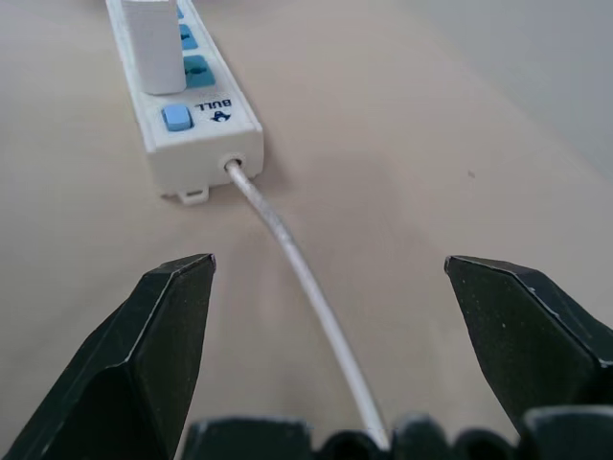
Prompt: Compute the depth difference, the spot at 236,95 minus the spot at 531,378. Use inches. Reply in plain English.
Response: The spot at 236,95 is more remote from the camera than the spot at 531,378 by 6 inches.

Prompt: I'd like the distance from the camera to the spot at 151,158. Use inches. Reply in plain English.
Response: In this image, the depth of the spot at 151,158 is roughly 7 inches.

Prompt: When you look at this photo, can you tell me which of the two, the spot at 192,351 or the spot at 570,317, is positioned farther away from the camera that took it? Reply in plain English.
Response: For the spot at 192,351 versus the spot at 570,317, the deeper object is the spot at 192,351.

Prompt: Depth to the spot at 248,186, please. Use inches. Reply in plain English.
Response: The spot at 248,186 sits 8 inches from the camera.

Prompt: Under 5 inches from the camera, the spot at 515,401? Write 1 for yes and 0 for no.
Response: 1

